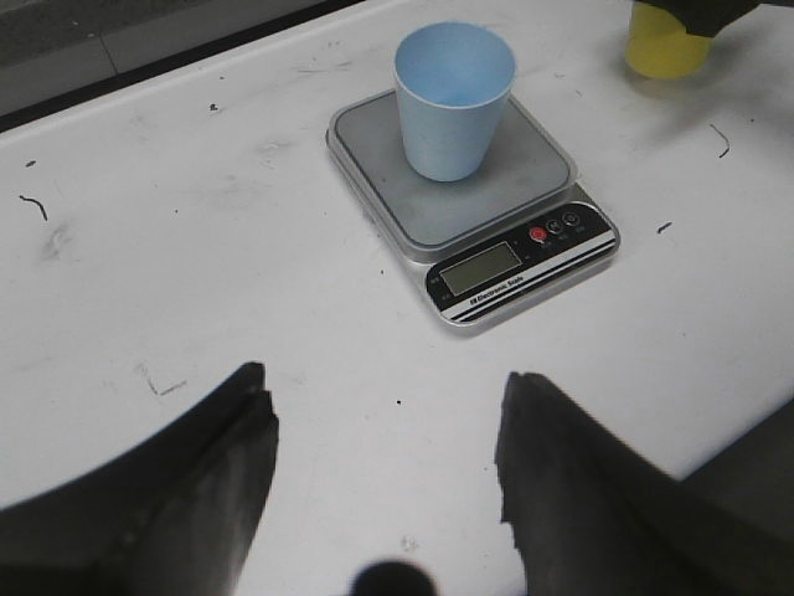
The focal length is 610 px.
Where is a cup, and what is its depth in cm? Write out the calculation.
Location: (453, 67)
Edge pixels: (397, 101), (505, 101)
Apparent span = 505 - 397 = 108 px
Real span ≈ 6.5 cm
Depth = focal length × real span / apparent span = 610 × 6.5 / 108 = 36.7 cm
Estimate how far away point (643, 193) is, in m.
0.474
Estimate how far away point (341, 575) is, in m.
0.332
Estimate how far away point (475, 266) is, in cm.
41.0
